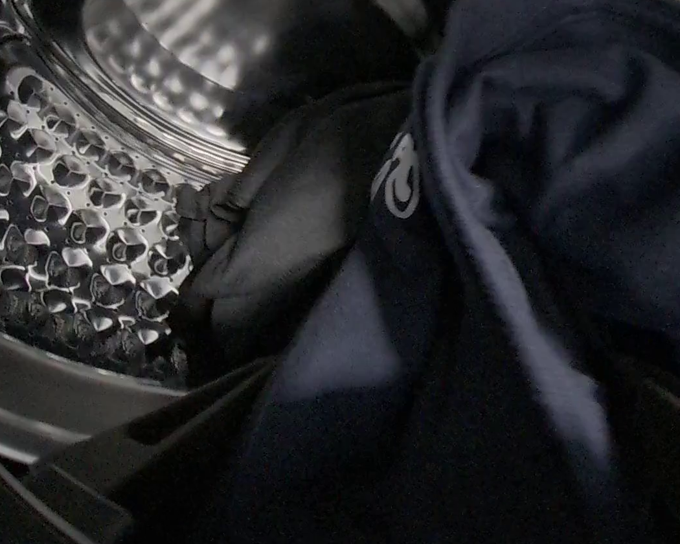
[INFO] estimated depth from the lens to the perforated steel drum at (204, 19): 0.172 m
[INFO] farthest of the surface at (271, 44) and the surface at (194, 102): The surface at (194, 102)
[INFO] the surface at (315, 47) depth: 0.188 m
